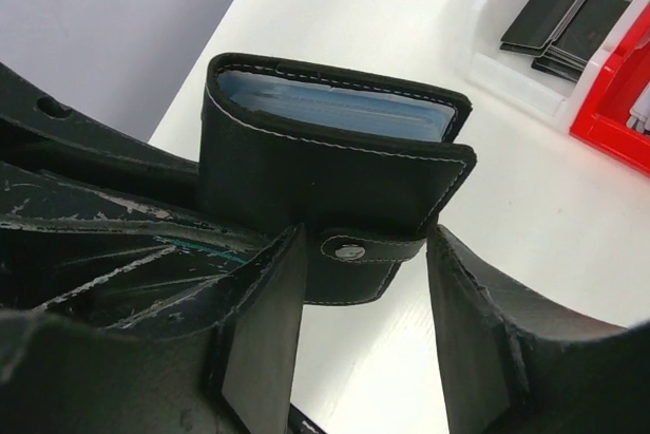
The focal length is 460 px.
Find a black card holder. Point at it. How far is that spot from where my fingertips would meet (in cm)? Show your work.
Where the fingertips would meet: pixel (365, 233), depth ≈ 15.0 cm
Black card holder: pixel (289, 172), depth ≈ 12.3 cm
Ahead = object depth − fingertip depth = 12.3 − 15.0 = -2.7 cm
Right of the fingertips ≈ -2.0 cm
Down from the fingertips ≈ -1.9 cm
Distance = √(ahead² + right² + down²) = √((-2.7)² + (-2.0)² + (-1.9)²) = 3.9 cm
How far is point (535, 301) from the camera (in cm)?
8.7
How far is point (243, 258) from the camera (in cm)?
15.2
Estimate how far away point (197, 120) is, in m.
0.565
